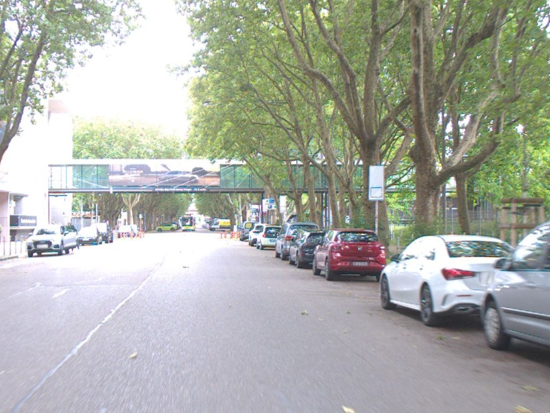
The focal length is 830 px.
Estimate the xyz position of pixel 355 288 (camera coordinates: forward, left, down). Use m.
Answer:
(21.50, -2.08, 2.01)

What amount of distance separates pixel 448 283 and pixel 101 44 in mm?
31222

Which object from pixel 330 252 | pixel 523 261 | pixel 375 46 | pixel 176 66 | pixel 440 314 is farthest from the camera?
pixel 176 66

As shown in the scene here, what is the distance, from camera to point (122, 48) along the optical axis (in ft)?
141

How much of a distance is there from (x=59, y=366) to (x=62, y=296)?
9.40 m

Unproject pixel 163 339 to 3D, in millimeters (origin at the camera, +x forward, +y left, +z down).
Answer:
(11078, 1508, 1715)

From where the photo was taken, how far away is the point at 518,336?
10.6 metres

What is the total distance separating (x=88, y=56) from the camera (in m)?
46.2

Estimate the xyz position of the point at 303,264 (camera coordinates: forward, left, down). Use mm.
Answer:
(31291, -1044, 2081)

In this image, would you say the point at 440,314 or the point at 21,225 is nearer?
the point at 440,314

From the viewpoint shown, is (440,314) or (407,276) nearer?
(440,314)

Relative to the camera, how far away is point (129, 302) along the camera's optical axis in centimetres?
1641

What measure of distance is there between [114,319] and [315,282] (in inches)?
415

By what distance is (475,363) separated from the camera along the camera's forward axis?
986 centimetres

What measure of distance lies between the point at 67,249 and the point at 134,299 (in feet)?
93.6

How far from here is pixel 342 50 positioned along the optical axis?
37.7 m

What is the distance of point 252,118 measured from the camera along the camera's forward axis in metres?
57.3

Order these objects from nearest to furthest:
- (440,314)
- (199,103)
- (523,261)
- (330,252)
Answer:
(523,261)
(440,314)
(330,252)
(199,103)

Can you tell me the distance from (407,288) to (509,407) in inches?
296

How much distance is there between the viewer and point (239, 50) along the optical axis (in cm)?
4177

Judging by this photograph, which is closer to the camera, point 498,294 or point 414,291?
point 498,294

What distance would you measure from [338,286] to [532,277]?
475 inches

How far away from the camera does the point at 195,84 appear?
51197mm
